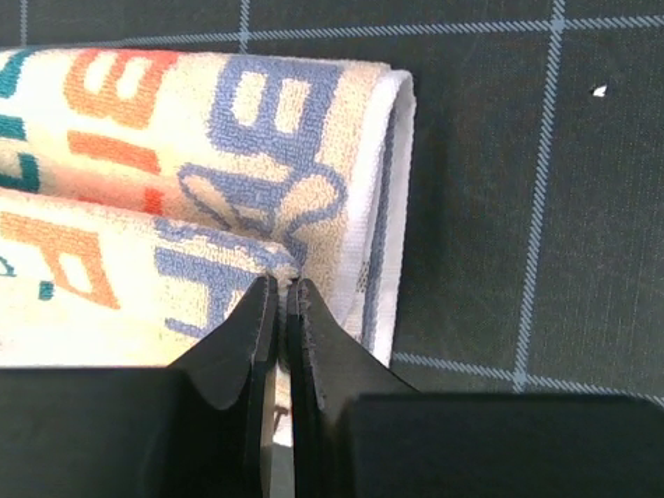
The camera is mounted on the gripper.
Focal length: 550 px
The point at (452, 228) is how far from the camera?
=> In this image, the depth of the point at (452, 228) is roughly 0.181 m.
How far does the point at (621, 266) sit from the point at (358, 90)?
=> The estimated distance from the point at (621, 266) to the point at (358, 90) is 0.093 m.
Find the depth of the point at (4, 136).
=> As far as I can tell, the point at (4, 136) is 0.198 m from the camera.
Need to know the nearer one: the point at (540, 336) or the point at (358, 90).
=> Out of the point at (540, 336) and the point at (358, 90), closest to the camera is the point at (358, 90).
What's the distance to the point at (597, 109) from the camera position?
=> In this image, the depth of the point at (597, 109) is roughly 0.164 m.
Depth to the point at (621, 266), please.
=> The camera's distance to the point at (621, 266) comes out to 0.167 m.
I'd like the distance from the camera to the point at (471, 141).
=> Relative to the camera, the point at (471, 141) sits at a depth of 0.176 m.
